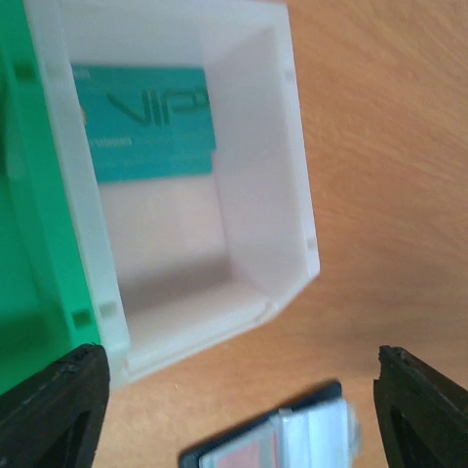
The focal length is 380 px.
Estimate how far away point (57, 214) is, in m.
0.134
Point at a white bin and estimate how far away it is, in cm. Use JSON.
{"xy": [214, 251], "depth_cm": 26.4}
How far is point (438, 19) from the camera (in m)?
0.408
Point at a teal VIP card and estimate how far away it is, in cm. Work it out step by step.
Location: (147, 116)
Endpoints: (141, 68), (150, 177)
Span in the image = sqrt((150 - 141)^2 + (177 - 68)^2) = 109 px
Actual span: about 6.3 cm
Depth = focal length * actual span / span in the image = 380 * 6.3 / 109 = 22.0 cm
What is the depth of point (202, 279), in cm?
25.8
